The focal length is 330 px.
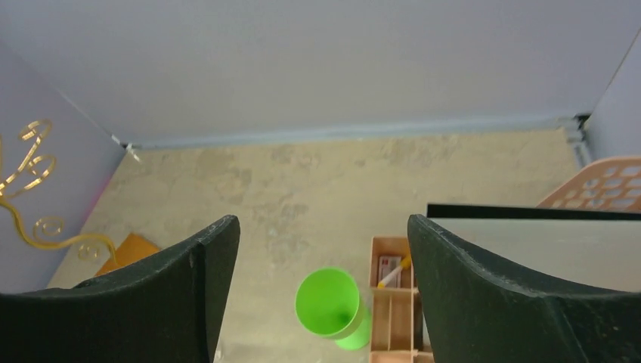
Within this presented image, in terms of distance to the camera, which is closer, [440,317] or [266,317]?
[440,317]

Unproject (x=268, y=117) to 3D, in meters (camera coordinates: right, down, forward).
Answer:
(-0.140, -0.168, 0.794)

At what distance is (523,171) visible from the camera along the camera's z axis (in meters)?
0.615

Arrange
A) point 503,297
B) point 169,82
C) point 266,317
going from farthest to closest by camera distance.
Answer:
point 169,82, point 266,317, point 503,297

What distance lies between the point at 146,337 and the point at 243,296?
22.91 inches

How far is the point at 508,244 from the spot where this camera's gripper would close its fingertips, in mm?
211

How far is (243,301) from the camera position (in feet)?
2.006

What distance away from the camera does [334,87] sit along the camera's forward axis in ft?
2.258

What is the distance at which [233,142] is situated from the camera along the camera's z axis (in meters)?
0.862

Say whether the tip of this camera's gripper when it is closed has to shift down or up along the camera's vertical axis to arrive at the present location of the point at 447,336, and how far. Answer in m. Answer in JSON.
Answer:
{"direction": "down", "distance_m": 0.032}

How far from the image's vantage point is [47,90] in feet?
2.597

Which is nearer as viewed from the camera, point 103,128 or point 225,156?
point 225,156

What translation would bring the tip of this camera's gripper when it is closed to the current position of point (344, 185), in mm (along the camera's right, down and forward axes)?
(39, -18, 550)

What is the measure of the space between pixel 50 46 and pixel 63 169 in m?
0.295

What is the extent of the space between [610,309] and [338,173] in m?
0.677

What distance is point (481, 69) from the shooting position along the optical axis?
1.995 feet

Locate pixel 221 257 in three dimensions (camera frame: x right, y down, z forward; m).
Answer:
(-0.040, 0.027, 0.124)

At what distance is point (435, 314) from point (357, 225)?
0.527m

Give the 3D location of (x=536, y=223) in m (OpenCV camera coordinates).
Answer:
(0.168, 0.029, 0.261)

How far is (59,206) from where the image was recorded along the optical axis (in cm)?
81.2

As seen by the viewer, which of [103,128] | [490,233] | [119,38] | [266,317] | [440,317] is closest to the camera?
[440,317]

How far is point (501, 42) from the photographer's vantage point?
0.558 meters

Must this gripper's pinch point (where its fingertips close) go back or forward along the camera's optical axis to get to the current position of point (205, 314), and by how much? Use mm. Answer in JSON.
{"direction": "back", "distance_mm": 42}

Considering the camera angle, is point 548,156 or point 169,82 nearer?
point 548,156

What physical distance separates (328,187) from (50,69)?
70.5 cm

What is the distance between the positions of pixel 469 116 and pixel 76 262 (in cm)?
96.0

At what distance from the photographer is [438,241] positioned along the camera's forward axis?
0.111m
